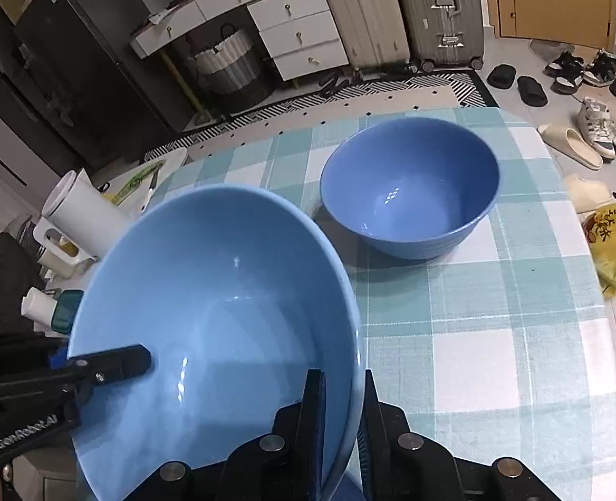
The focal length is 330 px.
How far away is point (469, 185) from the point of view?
0.30 metres

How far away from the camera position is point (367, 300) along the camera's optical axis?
1.034 feet

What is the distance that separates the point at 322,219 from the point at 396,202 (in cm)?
9.3

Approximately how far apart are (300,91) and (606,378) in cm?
170.4

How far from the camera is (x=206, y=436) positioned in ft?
0.54

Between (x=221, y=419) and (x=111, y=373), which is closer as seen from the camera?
(x=111, y=373)

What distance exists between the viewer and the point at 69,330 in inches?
23.16

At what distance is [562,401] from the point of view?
0.19m

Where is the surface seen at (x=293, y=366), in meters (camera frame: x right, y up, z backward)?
(-0.009, -0.063, -0.171)

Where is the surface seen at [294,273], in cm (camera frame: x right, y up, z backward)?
(-0.7, -1.2, -17.0)

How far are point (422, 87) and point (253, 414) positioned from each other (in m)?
1.45

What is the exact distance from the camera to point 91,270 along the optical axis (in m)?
0.74

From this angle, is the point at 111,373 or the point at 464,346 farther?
the point at 464,346

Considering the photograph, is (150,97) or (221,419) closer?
(221,419)

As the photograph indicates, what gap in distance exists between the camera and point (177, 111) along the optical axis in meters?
1.75

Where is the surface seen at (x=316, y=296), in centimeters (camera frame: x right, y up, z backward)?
(0.4, -2.3, -15.9)

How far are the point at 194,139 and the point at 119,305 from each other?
1.75 meters

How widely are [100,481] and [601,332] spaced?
39.9 cm

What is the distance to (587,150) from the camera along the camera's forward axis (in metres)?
0.77

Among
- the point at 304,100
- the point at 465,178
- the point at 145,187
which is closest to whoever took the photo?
the point at 465,178

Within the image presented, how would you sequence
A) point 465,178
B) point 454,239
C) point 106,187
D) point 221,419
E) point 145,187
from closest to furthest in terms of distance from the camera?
point 221,419, point 454,239, point 465,178, point 145,187, point 106,187

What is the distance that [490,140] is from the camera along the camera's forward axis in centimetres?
37.6

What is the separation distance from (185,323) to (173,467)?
0.454ft
